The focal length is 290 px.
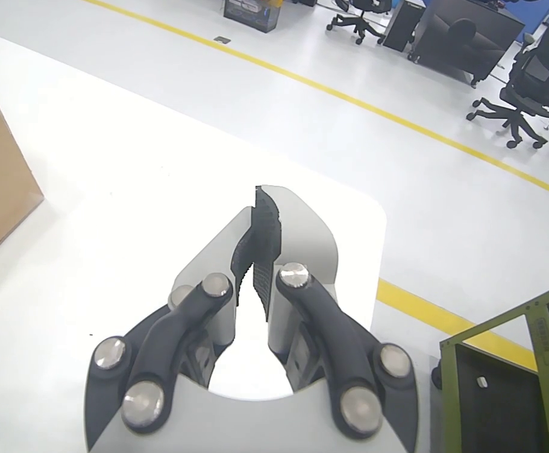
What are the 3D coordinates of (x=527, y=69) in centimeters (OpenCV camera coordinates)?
(195.0, -119.9, 209.4)

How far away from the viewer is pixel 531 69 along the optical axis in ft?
6.814

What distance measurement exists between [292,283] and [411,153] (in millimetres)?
2065

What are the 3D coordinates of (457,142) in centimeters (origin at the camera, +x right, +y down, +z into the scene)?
(136.9, -62.6, 214.9)

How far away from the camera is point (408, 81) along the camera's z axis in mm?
2641

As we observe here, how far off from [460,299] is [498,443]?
0.574 metres

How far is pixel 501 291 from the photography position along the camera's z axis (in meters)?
1.362

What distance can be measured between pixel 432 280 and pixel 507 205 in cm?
99.4

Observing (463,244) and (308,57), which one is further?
(308,57)

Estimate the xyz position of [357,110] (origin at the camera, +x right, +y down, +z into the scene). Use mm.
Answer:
(589, -839, 2059)

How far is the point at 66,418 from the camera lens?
258 mm

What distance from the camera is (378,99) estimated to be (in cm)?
225.4

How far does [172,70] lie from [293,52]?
1141 millimetres

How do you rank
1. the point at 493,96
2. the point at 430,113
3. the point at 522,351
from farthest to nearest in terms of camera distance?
the point at 493,96 → the point at 430,113 → the point at 522,351

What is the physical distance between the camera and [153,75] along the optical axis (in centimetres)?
169.3

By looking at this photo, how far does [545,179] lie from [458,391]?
7.186 ft

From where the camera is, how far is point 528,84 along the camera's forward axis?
6.968 ft

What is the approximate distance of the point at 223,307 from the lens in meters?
0.084

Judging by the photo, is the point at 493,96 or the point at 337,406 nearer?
the point at 337,406

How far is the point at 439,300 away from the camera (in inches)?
48.64

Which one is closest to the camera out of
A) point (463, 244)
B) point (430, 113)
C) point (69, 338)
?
point (69, 338)

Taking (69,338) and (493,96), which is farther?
(493,96)

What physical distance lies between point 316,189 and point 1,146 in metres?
0.435
